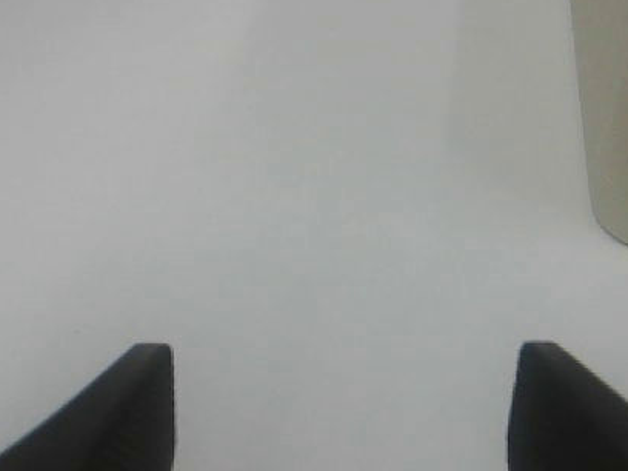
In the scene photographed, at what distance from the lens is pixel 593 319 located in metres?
0.409

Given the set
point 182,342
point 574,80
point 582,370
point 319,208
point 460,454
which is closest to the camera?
point 582,370

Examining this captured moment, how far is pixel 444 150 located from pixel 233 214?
0.464 feet

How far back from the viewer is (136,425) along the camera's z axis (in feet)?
0.330

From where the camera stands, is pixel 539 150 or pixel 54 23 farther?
pixel 54 23

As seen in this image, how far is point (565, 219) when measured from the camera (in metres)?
0.452

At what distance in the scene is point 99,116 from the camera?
51.6 cm

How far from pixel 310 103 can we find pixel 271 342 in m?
0.184

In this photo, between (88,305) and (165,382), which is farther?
(88,305)

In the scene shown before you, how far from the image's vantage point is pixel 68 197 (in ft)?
1.560

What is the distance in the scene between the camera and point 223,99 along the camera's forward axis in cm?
52.4

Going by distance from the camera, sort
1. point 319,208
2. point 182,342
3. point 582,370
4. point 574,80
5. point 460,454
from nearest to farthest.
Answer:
1. point 582,370
2. point 460,454
3. point 182,342
4. point 319,208
5. point 574,80

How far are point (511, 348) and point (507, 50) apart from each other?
0.809 feet

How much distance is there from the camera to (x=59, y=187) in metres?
0.480

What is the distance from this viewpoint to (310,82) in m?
0.533

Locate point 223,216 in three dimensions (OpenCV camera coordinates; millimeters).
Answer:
(-54, -12, 462)

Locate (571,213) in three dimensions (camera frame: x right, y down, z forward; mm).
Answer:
(154, -13, 455)

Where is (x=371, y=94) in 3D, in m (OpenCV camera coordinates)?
(0.040, -0.097, 0.524)

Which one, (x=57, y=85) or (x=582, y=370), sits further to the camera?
(x=57, y=85)

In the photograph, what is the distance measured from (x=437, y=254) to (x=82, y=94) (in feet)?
0.883

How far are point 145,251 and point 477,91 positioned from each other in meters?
0.248

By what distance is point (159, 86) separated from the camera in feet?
1.749

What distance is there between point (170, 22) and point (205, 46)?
0.137 ft
